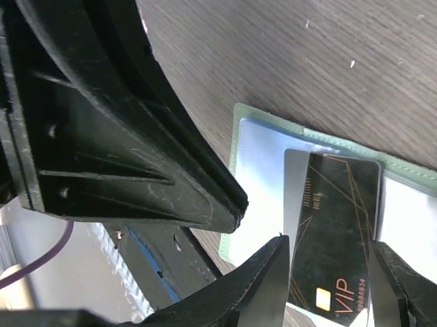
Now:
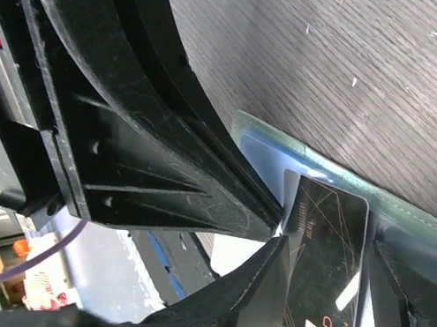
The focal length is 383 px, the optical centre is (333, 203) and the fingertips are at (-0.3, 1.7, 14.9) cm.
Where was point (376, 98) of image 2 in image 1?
[373, 75]
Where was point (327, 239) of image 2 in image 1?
[337, 206]
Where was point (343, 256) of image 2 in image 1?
[356, 218]
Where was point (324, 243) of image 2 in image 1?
[334, 210]
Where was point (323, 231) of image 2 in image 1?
[332, 200]
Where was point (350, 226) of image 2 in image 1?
[362, 189]
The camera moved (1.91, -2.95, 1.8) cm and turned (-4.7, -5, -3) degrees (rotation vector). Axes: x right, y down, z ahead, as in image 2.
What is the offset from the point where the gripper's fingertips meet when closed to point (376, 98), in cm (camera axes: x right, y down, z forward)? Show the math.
Same point in image 1: (373, 75)
Lens distortion: small
Without the rotation = (373, 75) rotated by (4.7, 5, 3) degrees = (417, 40)
Parallax in y = 40 - 98 = -58 px
Pixels from centre = 40 - 203 = -163 px
Depth = (focal length · move down - pixels from centre · move ahead) / parallax = (383 · (-2.95) - (-163) · 1.8) / (-58) = (-1129.85 - (-293.4)) / (-58) = -836.45 / (-58) = 14.4 cm
Right of the camera = (x - centre x) · depth / focal length = (376 - 333) · 14.4 / 383 = 1.6 cm
Down from the camera = (y - centre y) · depth / focal length = (98 - 203) · 14.4 / 383 = -3.9 cm
Offset = (right, down, depth) - fingertips = (1.6, -3.9, 14.4) - (-0.3, 1.7, 14.9) = (1.9, -5.6, -0.5) cm
Would closing now pinch that exact spot? no
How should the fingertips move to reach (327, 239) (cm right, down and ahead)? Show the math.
Same point in image 1: (337, 206)
Lens distortion: small
Without the rotation = (337, 206) rotated by (4.7, 5, 3) degrees = (371, 176)
Parallax in y = 176 - 239 = -63 px
Pixels from centre = 176 - 203 = -27 px
Depth = (focal length · move down - pixels from centre · move ahead) / parallax = (383 · (-2.95) - (-27) · 1.8) / (-63) = (-1129.85 - (-48.6)) / (-63) = -1081.25 / (-63) = 17.2 cm
Right of the camera = (x - centre x) · depth / focal length = (327 - 333) · 17.2 / 383 = -0.3 cm
Down from the camera = (y - centre y) · depth / focal length = (239 - 203) · 17.2 / 383 = 1.6 cm
Offset = (right, down, depth) - fingertips = (-0.3, 1.6, 17.2) - (-0.3, 1.7, 14.9) = (0.0, -0.1, 2.3) cm
Would closing now pinch that exact spot? maybe
